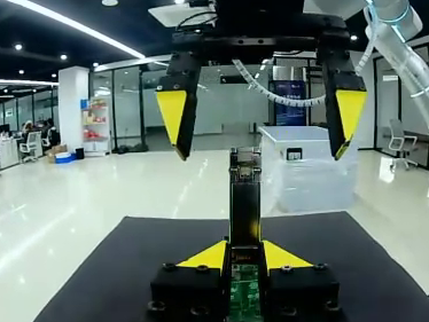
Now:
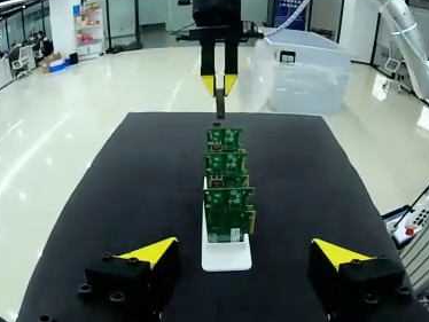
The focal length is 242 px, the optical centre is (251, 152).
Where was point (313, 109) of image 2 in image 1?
[330, 204]
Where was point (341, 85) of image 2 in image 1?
[351, 175]
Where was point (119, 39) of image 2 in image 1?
[125, 140]
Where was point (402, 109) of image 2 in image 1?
[411, 185]
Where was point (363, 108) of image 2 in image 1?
[374, 194]
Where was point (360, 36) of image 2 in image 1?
[361, 121]
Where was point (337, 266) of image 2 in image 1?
on the gripper
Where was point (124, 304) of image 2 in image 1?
on the gripper
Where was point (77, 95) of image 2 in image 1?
[81, 192]
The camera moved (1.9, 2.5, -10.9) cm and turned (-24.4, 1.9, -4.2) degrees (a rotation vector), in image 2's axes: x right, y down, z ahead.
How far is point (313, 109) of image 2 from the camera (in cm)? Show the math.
Match in image 1: (330, 204)
Lens distortion: small
With the camera's turn undone = (330, 204) rotated by (24.4, -1.9, 4.2) degrees = (321, 105)
Parallax in x = 321 - 313 = 8 px, too small to triangulate
Depth ≈ 257.5 cm
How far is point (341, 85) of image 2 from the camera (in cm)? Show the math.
Match in image 1: (351, 175)
Lens distortion: too large to triangulate
Depth ≈ 247.2 cm
